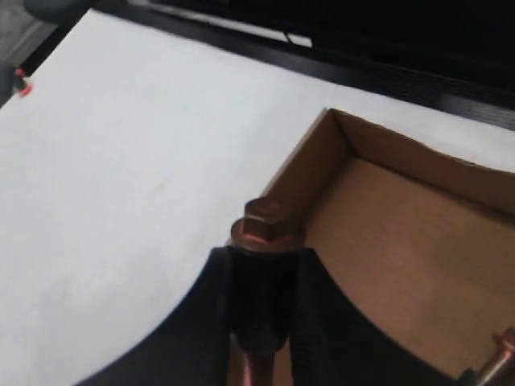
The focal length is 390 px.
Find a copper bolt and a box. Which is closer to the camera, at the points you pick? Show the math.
Copper bolt: at (269, 229), depth ≈ 10.5 cm
Box: at (410, 223), depth ≈ 22.6 cm
Compare the depths: 10.5 < 22.6
Closer to the camera: copper bolt
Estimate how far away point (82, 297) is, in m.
0.303
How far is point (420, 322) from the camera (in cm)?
20.0
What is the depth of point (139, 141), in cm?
36.6
